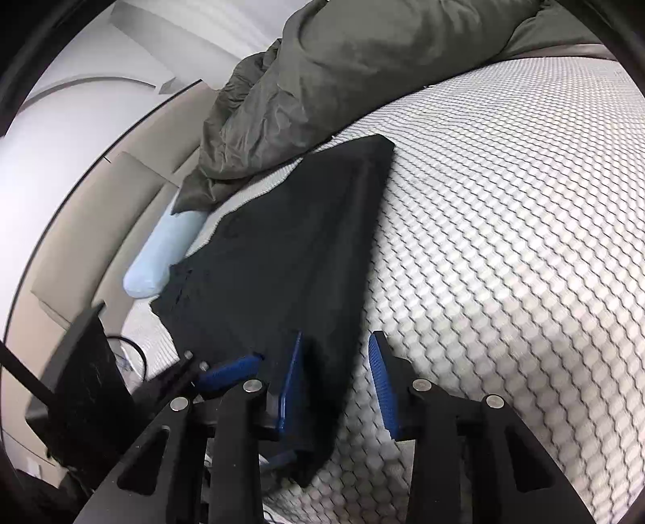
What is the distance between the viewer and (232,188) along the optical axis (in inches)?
29.07

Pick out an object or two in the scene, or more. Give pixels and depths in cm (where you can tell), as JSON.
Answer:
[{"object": "pale blue roll", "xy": [160, 253], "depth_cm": 74.3}, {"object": "beige headboard", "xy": [100, 200]}]

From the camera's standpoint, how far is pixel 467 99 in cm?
23.5

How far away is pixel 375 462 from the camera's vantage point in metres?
0.094

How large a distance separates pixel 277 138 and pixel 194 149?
3.965 ft

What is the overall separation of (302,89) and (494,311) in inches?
20.30

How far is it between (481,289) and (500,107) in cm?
22.4

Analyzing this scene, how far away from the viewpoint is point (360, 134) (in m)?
0.381

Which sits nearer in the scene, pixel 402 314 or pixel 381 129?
pixel 402 314

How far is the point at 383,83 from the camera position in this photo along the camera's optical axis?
356 mm

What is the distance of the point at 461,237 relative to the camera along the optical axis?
0.143 metres

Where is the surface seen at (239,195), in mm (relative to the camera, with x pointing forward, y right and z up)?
(704, -249, 202)

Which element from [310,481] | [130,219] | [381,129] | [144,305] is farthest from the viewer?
[130,219]

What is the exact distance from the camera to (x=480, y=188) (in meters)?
0.152

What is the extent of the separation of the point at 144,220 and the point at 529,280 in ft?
5.032

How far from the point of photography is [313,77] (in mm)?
397

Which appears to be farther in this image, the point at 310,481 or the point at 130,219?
the point at 130,219

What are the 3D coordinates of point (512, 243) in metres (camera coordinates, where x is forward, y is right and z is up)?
(0.114, 0.109, 0.012)
